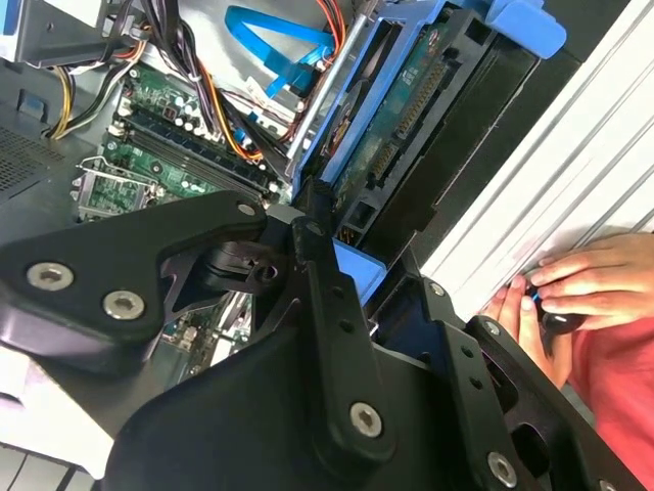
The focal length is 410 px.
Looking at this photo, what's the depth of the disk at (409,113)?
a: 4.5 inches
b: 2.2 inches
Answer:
a: 4.5 inches
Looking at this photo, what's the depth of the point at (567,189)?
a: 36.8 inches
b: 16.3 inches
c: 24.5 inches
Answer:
b: 16.3 inches
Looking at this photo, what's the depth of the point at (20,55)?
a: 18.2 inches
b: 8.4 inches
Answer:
b: 8.4 inches
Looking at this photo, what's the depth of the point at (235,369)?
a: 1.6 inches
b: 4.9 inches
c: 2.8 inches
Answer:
c: 2.8 inches
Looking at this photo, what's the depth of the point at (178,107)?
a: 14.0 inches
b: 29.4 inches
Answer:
a: 14.0 inches
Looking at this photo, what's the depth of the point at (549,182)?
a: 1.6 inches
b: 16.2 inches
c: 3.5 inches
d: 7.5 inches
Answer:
b: 16.2 inches
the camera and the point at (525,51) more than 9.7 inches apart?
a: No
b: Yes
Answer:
a: No
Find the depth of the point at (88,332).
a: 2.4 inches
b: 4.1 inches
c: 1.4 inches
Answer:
a: 2.4 inches
